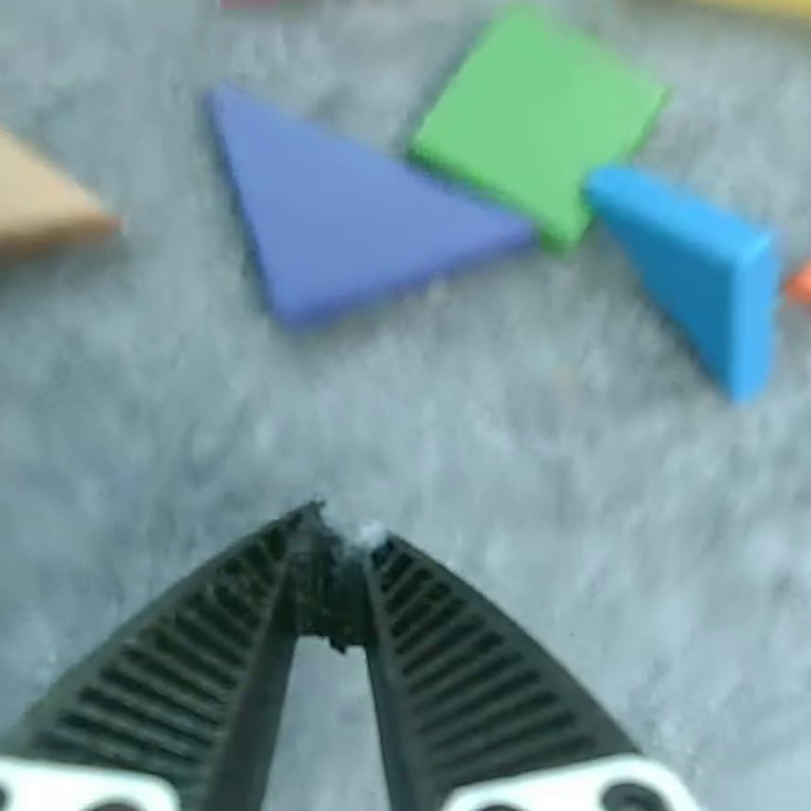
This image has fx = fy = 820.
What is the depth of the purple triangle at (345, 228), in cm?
14.5
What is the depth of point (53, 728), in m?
0.08
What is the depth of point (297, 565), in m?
0.11
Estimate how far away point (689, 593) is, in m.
0.14
